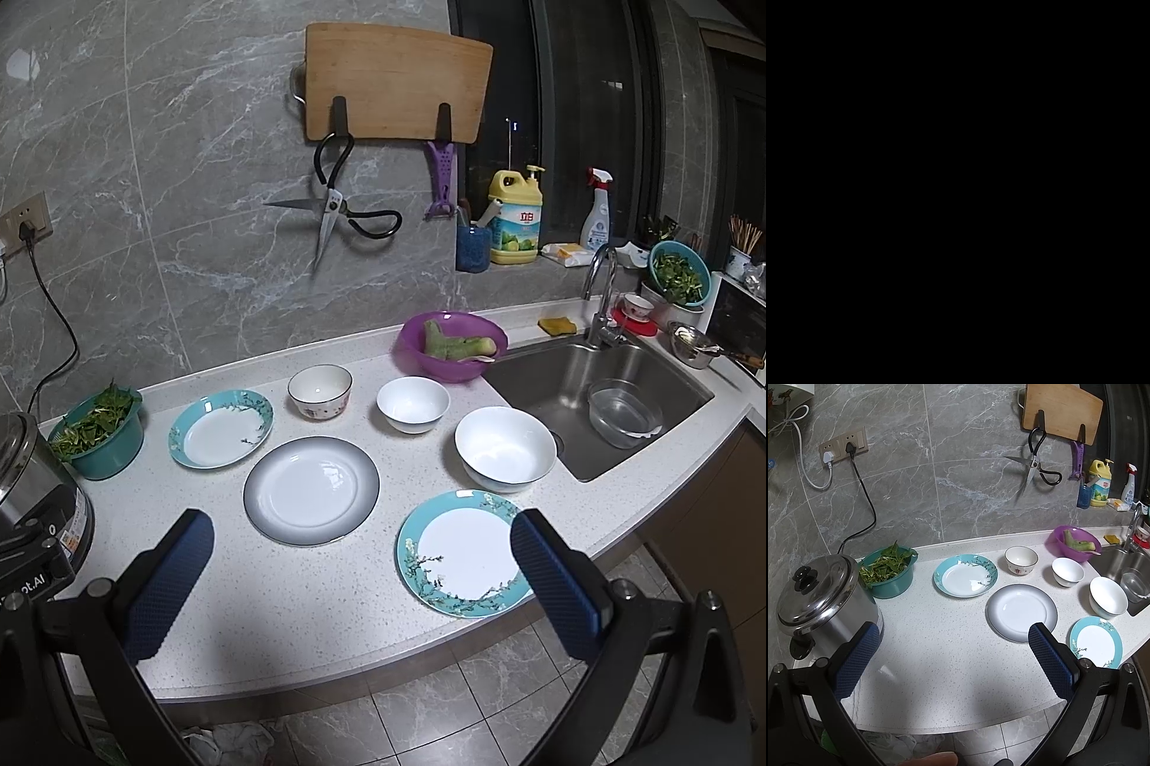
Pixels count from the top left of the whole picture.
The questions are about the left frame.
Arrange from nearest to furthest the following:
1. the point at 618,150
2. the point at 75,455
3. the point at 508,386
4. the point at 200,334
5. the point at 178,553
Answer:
the point at 178,553 < the point at 75,455 < the point at 200,334 < the point at 508,386 < the point at 618,150

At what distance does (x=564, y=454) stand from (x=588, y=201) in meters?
1.09

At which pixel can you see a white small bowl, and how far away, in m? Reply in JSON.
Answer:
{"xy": [412, 404], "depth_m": 0.697}

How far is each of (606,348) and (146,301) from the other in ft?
4.20

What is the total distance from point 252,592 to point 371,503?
214 millimetres

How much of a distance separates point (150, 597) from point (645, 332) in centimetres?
147.8

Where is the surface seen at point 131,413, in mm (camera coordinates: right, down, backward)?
(-464, 49, -547)

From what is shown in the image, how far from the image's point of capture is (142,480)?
0.52m

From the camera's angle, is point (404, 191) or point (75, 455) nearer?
point (75, 455)

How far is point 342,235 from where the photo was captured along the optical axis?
681mm

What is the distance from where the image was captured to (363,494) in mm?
517

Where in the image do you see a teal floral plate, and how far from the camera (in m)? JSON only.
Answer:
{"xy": [220, 427], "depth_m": 0.642}

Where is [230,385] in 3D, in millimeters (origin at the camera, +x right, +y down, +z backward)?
(-325, 1, -721)

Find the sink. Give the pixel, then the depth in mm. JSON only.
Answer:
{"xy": [541, 385], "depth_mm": 860}

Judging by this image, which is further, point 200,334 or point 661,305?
point 661,305

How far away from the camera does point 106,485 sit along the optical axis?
0.50 metres

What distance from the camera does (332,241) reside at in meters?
0.68

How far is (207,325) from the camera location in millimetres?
647

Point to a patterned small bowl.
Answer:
(319,391)

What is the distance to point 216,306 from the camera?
636 millimetres

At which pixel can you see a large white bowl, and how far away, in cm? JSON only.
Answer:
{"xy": [504, 449], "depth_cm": 59.7}

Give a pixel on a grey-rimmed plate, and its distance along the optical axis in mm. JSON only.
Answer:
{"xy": [311, 490], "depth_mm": 524}

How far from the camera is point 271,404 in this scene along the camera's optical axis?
25.96 inches
